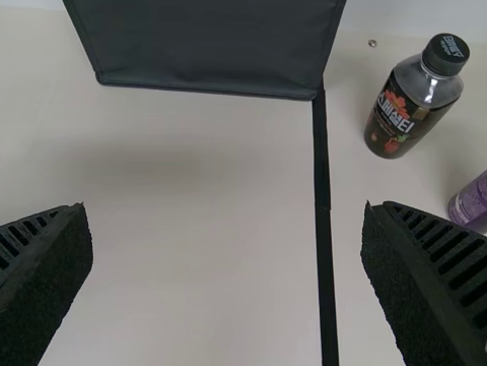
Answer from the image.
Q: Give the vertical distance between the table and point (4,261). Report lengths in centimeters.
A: roughly 34.6 cm
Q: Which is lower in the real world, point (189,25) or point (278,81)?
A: point (278,81)
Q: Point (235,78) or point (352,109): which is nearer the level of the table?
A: point (352,109)
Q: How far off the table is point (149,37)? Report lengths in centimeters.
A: roughly 8.6 cm
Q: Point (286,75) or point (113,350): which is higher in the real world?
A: point (286,75)
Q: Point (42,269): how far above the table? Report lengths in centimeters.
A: roughly 34.4 cm
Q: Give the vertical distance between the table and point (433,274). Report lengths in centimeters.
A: roughly 35.6 cm
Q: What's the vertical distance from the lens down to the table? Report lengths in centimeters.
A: roughly 43.3 cm
